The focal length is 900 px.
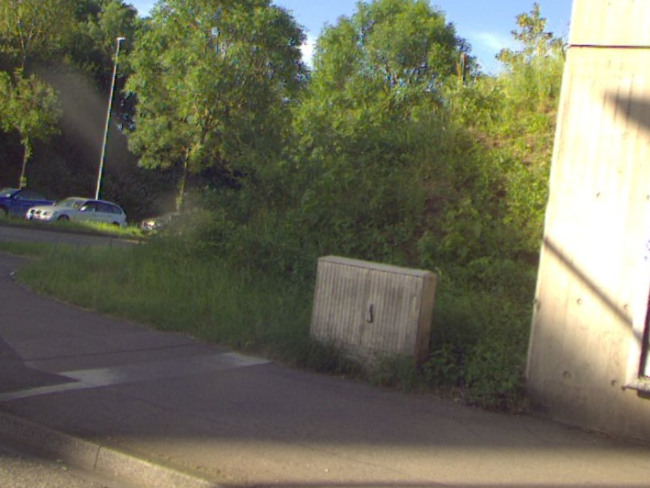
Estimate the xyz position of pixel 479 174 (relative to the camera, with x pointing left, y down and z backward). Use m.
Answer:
(-2.13, -0.93, -12.65)

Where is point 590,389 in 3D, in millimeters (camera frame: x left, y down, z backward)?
(-2189, 1154, -7596)

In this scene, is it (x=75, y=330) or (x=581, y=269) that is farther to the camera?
(x=75, y=330)

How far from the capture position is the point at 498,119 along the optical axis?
14.3 m

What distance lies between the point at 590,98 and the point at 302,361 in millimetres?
3473

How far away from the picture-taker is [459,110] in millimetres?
15194

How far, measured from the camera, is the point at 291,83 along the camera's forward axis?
81.8 feet

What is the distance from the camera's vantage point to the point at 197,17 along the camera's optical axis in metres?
24.5

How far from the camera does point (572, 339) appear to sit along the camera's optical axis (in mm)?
7678

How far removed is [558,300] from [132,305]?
5.47 m

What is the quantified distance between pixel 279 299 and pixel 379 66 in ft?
74.8

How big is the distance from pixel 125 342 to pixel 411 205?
4.68m

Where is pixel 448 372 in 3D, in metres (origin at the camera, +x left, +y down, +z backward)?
(-1.12, 1.12, -8.30)

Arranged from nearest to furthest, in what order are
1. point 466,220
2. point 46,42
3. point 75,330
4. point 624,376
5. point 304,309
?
1. point 624,376
2. point 75,330
3. point 304,309
4. point 466,220
5. point 46,42

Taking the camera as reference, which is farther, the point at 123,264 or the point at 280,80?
the point at 280,80

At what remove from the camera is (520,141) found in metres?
13.5

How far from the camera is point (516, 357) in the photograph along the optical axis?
27.7 feet

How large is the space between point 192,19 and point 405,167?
1267 centimetres

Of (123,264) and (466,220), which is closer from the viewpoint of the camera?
(466,220)

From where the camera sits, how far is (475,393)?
26.2ft

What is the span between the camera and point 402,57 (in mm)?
31287

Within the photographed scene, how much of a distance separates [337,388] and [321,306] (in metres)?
1.12

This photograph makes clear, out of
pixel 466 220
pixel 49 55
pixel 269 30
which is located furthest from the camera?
pixel 49 55
